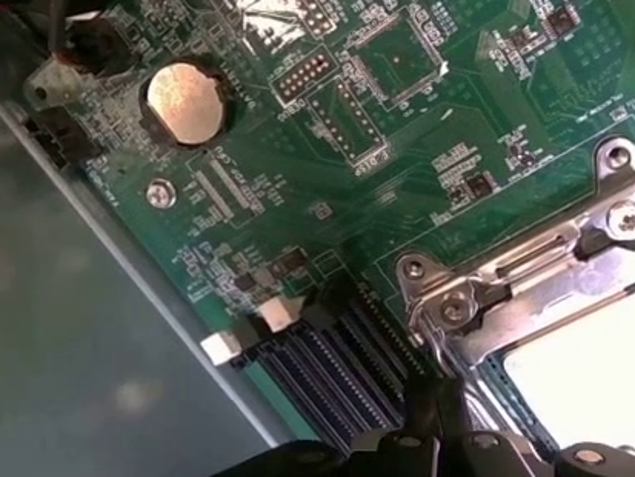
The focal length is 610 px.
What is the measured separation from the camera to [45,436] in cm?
19.8

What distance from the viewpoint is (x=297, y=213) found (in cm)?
15.8

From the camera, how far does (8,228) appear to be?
0.170 meters

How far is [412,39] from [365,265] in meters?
0.059

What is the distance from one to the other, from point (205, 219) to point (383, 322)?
55 millimetres

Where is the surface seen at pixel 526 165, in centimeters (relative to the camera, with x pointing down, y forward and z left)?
(-1.7, 13.6, -4.9)

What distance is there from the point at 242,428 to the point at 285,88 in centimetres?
9.7

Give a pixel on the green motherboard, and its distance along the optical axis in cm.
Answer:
[480, 111], 13.5 cm

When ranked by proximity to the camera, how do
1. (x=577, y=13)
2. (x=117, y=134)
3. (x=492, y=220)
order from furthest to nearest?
(x=117, y=134) > (x=492, y=220) > (x=577, y=13)

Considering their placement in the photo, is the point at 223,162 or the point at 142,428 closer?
the point at 223,162

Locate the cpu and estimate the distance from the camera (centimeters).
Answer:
[611,365], 14.2 centimeters

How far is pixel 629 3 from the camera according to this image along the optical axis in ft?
0.383

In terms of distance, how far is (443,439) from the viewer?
0.379 feet

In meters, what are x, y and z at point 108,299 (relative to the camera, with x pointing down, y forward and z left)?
(0.016, 0.173, 0.056)

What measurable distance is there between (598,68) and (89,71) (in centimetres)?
11.4

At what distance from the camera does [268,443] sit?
182 mm

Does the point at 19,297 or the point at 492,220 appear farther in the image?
the point at 19,297

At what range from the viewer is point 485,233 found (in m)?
0.146

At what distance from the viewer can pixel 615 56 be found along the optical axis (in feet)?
0.399
